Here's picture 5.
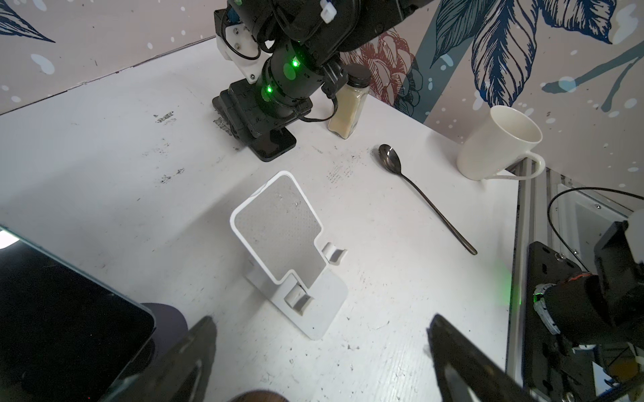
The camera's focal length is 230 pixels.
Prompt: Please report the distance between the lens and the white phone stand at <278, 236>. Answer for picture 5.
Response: 185 mm

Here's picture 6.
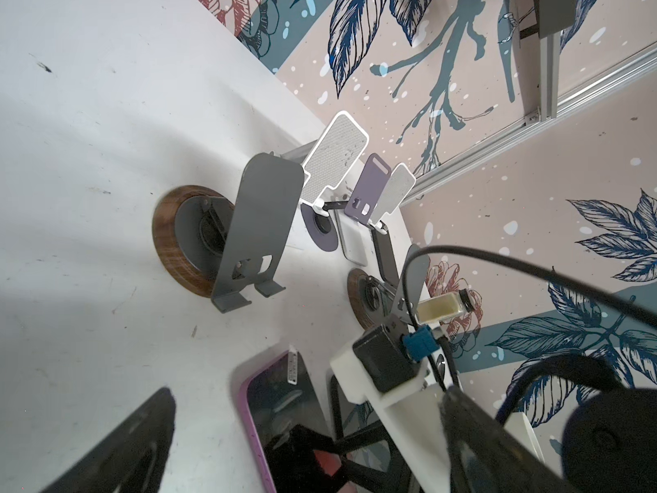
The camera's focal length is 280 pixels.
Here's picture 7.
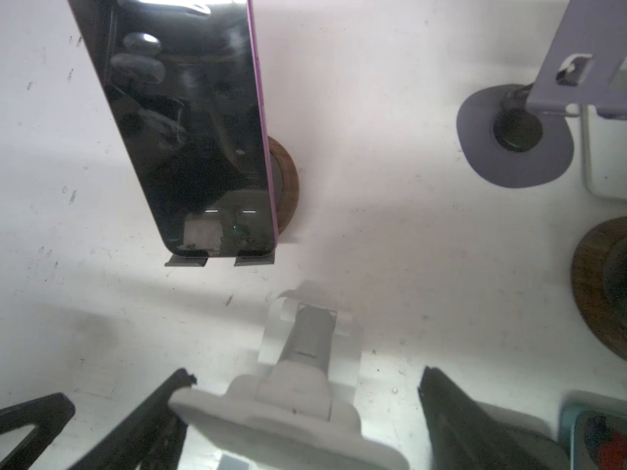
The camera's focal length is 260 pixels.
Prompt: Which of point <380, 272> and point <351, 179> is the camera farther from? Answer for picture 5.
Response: point <351, 179>

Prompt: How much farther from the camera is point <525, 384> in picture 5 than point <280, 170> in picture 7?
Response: 47 mm

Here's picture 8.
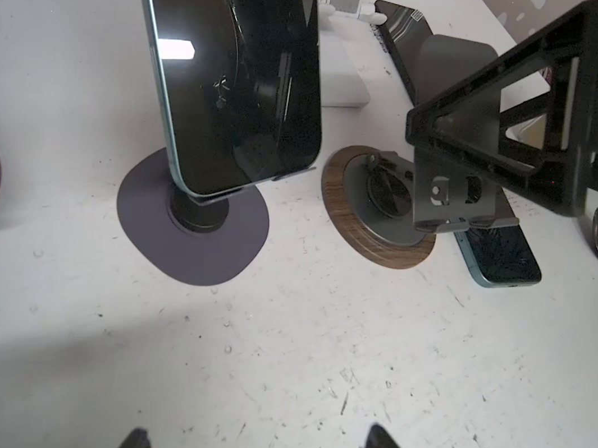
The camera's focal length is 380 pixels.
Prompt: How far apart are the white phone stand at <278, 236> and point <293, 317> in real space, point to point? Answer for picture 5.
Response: 107 mm

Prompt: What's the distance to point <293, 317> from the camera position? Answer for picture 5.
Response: 242 mm

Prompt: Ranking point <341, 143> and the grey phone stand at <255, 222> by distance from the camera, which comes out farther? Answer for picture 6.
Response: point <341, 143>

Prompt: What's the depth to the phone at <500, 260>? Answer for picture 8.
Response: 310 mm

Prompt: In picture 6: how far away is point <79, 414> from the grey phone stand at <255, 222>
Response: 132 mm

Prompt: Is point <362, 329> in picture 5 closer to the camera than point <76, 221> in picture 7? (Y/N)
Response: N

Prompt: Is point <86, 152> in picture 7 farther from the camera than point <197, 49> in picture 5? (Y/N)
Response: N

